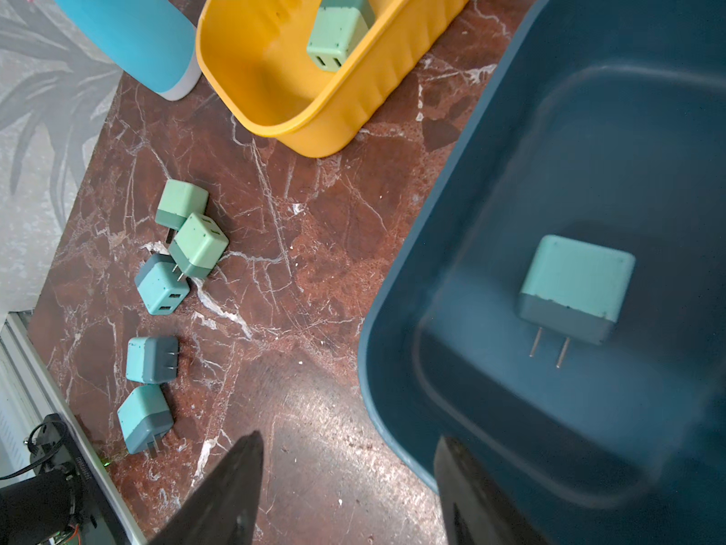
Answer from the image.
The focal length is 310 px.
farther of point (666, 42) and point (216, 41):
point (216, 41)
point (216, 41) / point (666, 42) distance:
30.3 cm
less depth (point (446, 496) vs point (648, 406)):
point (446, 496)
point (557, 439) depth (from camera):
17.7 cm
